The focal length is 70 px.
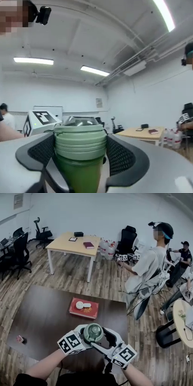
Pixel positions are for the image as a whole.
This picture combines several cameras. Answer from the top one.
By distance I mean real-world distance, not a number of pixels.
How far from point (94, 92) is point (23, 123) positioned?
3.919 metres

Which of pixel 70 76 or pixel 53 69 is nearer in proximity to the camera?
pixel 53 69

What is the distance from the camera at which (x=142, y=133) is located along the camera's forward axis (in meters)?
1.401

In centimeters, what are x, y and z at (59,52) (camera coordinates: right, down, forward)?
(-123.3, -162.0, 209.1)

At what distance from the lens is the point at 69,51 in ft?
6.908

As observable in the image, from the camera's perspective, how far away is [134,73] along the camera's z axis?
3.104 meters

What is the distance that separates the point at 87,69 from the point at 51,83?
6.205 ft

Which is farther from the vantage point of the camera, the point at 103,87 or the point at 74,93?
the point at 103,87

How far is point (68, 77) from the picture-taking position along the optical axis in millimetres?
3285

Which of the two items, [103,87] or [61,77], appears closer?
[61,77]

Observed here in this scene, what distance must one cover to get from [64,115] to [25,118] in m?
1.734

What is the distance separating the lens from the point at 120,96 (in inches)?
152.30

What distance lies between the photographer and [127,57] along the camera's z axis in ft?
9.731

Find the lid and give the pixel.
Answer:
(80, 141)

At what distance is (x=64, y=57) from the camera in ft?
7.709

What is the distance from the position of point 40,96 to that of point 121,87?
4.069 metres

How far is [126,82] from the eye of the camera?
3652mm

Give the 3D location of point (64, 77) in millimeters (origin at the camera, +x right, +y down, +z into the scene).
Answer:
(-1492, -960, 3146)
